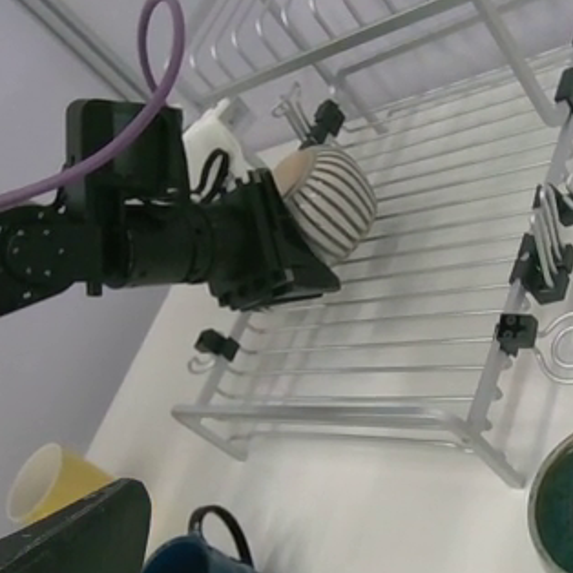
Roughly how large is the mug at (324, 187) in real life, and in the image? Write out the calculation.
True size ~ 9.0 cm
Edges: (302, 148), (356, 245)
Size in pixels = sqrt((356 - 302)**2 + (245 - 148)**2) = 111 px
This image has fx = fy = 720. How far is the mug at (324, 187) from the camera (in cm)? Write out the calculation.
Distance = focal length * true size / size in pixels = 720 * 9.0 / 111 = 58.4 cm
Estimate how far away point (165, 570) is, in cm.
54.0
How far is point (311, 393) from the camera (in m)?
0.662
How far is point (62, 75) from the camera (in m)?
0.903
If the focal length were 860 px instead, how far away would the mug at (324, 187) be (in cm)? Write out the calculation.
Distance = focal length * true size / size in pixels = 860 * 9.0 / 111 = 69.7 cm
